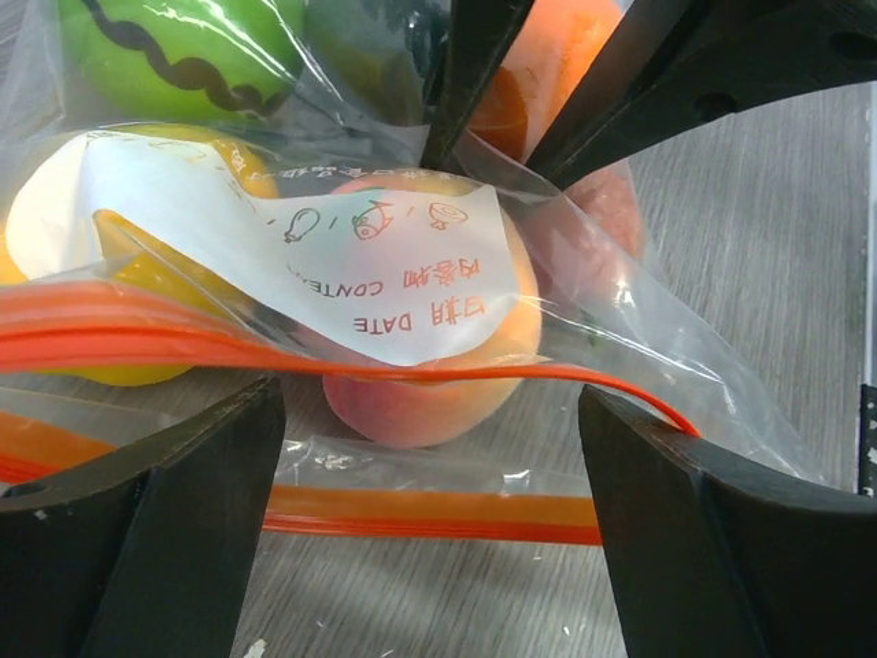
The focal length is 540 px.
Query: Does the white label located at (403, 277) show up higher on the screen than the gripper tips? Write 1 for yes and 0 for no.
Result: 1
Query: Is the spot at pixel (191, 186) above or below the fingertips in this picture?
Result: above
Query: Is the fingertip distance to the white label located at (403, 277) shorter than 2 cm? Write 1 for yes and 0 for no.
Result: 0
